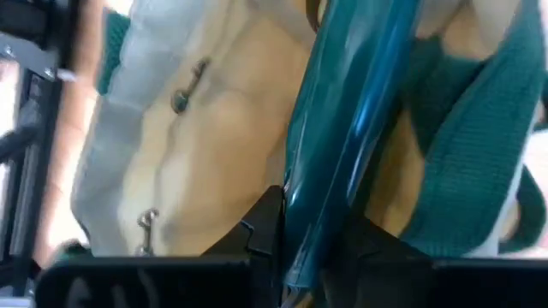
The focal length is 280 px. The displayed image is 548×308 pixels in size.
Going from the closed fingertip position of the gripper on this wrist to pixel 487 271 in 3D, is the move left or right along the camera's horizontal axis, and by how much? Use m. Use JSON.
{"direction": "right", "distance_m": 0.016}

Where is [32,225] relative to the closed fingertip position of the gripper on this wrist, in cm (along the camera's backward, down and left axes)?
(-29.8, 9.0, 36.4)

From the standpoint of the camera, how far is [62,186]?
1.239 feet

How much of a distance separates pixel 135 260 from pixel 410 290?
0.134ft

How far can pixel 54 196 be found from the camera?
0.388 m

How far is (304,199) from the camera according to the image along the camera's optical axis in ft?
0.246

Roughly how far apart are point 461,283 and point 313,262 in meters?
0.050

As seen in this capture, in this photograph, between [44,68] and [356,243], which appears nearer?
[356,243]

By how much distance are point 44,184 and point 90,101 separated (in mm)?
160

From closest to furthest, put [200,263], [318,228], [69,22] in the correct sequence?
[200,263], [318,228], [69,22]

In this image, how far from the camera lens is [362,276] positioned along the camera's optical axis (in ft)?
0.198

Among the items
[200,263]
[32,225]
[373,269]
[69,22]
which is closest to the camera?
[200,263]

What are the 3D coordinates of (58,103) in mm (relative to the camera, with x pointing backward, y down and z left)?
(-369, -64, 286)

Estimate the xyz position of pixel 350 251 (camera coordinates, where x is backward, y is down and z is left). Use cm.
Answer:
(-6.6, 2.4, -1.8)

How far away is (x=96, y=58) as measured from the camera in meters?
0.330

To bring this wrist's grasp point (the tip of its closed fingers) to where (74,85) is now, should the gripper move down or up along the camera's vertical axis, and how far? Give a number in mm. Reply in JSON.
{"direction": "up", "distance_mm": 103}

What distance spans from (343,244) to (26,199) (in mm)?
493

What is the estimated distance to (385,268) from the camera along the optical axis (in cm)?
5.3

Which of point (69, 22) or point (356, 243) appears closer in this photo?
point (356, 243)

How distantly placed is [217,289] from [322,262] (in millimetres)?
54

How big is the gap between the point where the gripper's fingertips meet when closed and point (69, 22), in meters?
0.383

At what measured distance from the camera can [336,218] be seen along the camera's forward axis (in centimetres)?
7.6

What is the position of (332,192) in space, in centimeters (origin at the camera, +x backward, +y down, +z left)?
(-7.4, 1.1, -1.6)

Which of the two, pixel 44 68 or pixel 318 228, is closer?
pixel 318 228

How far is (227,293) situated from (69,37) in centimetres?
42.4

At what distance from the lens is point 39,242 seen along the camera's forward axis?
0.414m

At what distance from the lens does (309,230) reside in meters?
0.077
